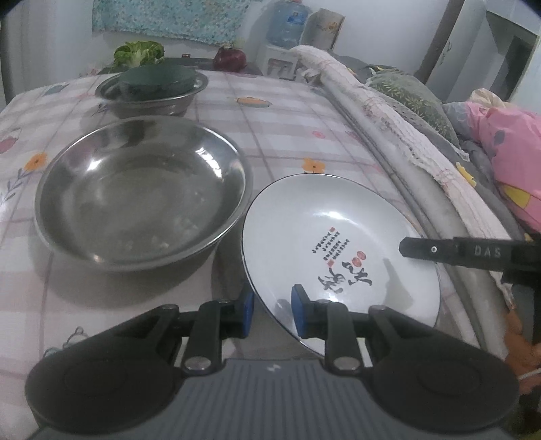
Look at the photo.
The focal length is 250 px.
For the white plate at x=321, y=216 and point x=386, y=351, whose distance to the camera is larger?
=> the white plate at x=321, y=216
Do you see a dark green dish anywhere? Answer yes or no.
=> yes
Where in the image can you see a dark red vegetable?
=> x=230, y=59
Point to the smaller steel bowl.
=> x=152, y=98
